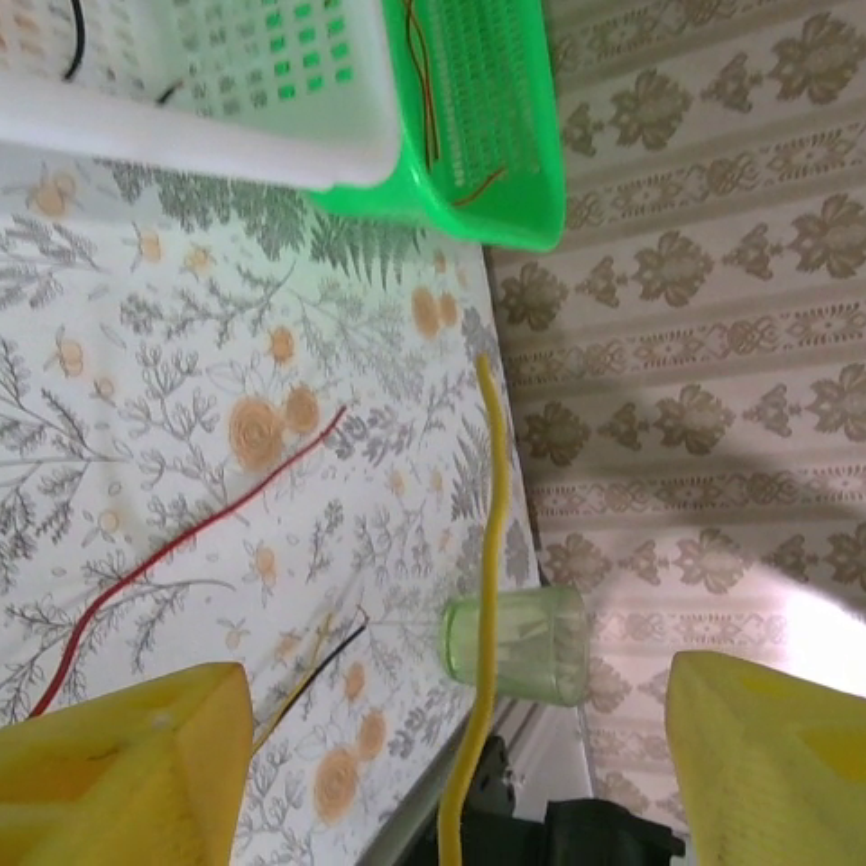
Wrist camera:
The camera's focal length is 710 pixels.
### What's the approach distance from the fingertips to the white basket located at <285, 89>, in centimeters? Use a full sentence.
Measured along the approach axis, the fingertips are short of the white basket located at <285, 89> by 28.0 centimeters.

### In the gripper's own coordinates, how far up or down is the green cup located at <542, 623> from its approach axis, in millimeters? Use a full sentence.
For the arm to point straight at the green cup located at <542, 623>, its up/down shift in the tool frame is 248 millimeters down.

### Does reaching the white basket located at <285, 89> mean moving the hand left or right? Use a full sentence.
Aligning the TCP with the white basket located at <285, 89> requires a shift to the left.

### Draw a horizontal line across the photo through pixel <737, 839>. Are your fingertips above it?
Yes.

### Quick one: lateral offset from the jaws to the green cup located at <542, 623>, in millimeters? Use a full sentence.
The horizontal offset in the image from the tool tip to the green cup located at <542, 623> is 61 millimeters to the right.

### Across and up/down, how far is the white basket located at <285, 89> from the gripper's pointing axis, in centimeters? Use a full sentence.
The sideways and vertical offset from the gripper's axis to the white basket located at <285, 89> is 7.5 centimeters to the left and 7.4 centimeters up.

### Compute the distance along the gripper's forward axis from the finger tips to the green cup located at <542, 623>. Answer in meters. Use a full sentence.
The approach depth from the fingertips to the green cup located at <542, 623> is about 0.299 meters.

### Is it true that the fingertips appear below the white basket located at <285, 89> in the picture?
Yes.

